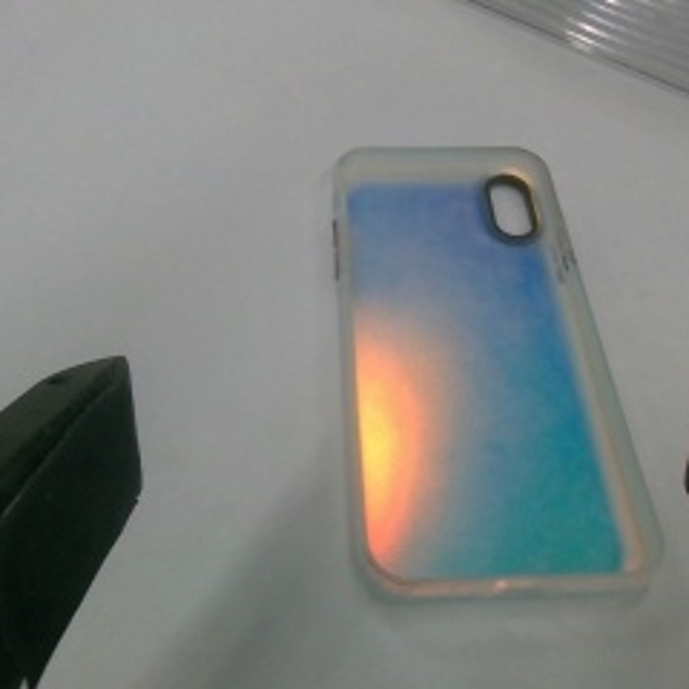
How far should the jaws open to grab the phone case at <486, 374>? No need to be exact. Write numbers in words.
eight centimetres
